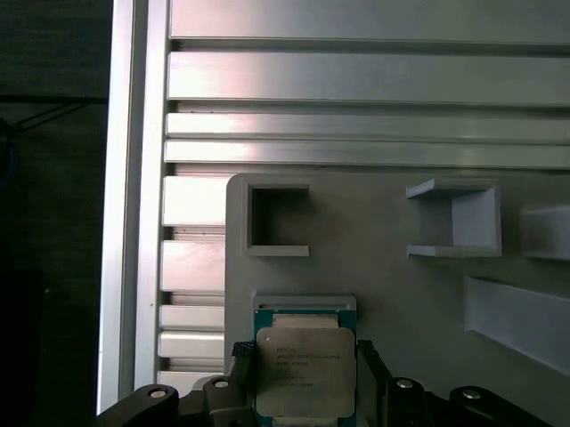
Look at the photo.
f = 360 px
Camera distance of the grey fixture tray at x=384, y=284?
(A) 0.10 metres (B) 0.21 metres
B
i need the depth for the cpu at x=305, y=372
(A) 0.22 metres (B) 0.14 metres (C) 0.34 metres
B
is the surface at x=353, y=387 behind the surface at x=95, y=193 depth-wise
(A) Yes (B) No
B
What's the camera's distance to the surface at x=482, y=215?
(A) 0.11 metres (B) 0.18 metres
B
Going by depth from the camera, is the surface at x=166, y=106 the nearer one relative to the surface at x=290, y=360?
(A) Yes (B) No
B
